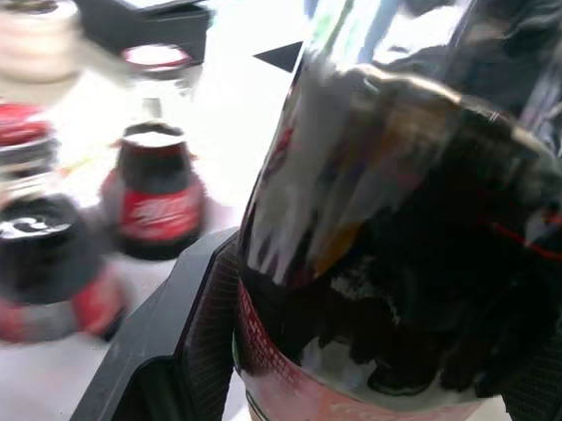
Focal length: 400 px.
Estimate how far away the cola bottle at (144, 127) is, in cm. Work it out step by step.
Physical size ≈ 12.4 cm
Edge pixels: (136, 48), (159, 260)
Size in the image = sqrt((159 - 136)^2 + (260 - 48)^2) = 213 px
Distance = focal length * physical size / size in the image = 400 * 12.4 / 213 = 23.3 cm
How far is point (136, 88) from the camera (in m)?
0.20
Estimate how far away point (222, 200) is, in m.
0.27
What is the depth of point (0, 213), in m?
0.14
